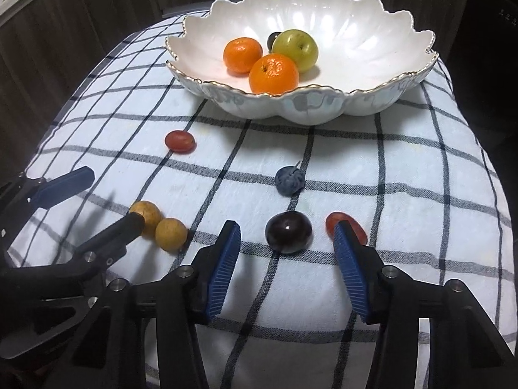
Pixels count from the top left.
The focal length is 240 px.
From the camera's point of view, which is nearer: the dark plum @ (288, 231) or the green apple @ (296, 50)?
The dark plum.
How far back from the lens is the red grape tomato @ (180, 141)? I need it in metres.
0.189 m.
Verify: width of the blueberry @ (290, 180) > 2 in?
No.
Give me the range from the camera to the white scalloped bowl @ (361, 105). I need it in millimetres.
158 mm.
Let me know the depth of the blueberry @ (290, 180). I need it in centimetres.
16.3 cm.
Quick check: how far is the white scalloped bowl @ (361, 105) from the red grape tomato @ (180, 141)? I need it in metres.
0.149 m.
